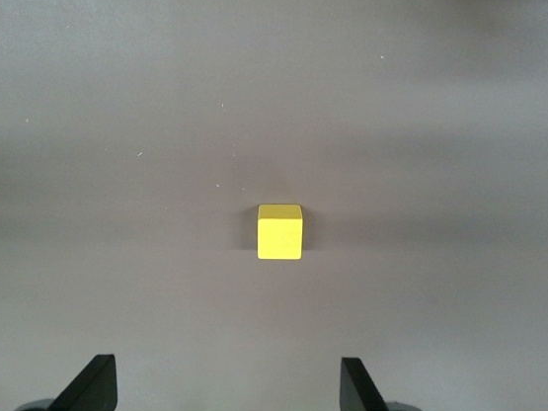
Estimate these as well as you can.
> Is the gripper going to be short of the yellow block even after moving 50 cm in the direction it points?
No.
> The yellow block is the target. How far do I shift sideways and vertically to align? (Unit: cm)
Right 3.8 cm, up 3.7 cm.
